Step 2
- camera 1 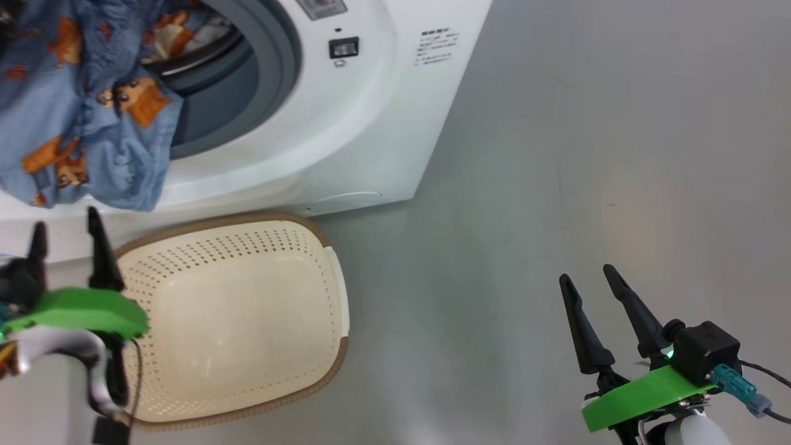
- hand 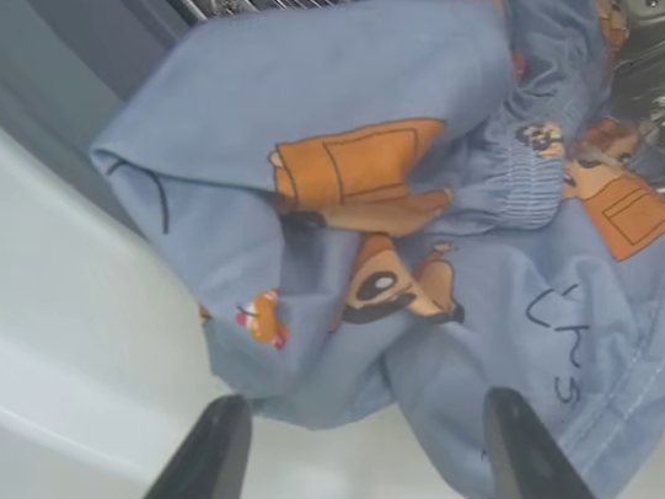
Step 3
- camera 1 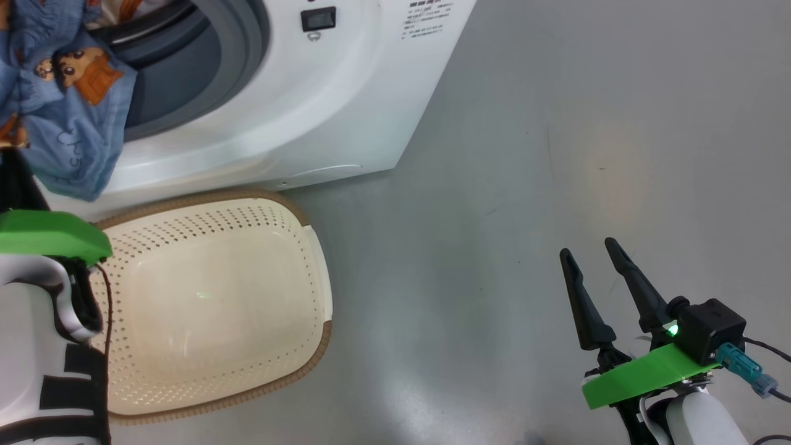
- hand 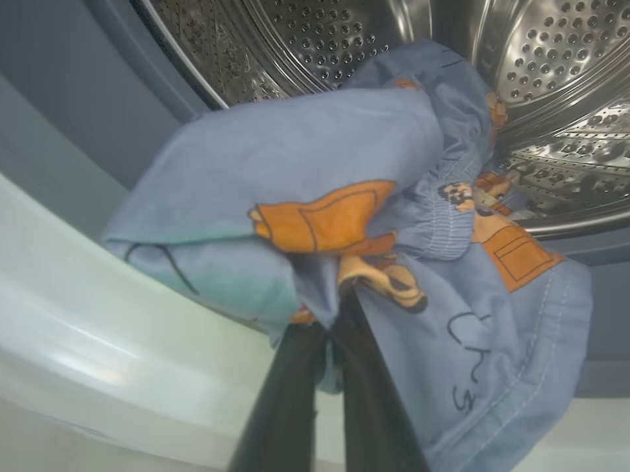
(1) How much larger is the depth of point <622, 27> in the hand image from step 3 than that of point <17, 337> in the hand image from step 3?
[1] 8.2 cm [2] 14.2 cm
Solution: 2
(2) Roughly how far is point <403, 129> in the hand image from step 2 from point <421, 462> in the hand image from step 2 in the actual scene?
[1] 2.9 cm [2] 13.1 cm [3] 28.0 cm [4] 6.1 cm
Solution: 2
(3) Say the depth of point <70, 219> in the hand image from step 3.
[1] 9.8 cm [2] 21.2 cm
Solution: 1
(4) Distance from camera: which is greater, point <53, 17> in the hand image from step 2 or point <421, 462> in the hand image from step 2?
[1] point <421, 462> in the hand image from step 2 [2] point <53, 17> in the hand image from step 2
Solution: 1
